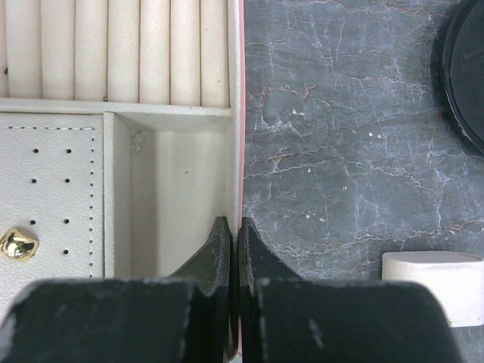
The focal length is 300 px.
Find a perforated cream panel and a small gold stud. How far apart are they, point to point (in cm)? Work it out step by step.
Perforated cream panel: at (53, 196), depth ≈ 11.5 cm
Small gold stud: at (17, 243), depth ≈ 11.1 cm
Difference across the image ≈ 2.1 cm
Depth difference = 11.5 − 11.1 = 0.4 cm
Total distance = √(difference across the image² + depth difference²) = √(2.1² + 0.4²) = 2.1 cm
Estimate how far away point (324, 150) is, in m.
0.21
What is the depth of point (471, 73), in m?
0.22
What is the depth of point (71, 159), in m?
0.12
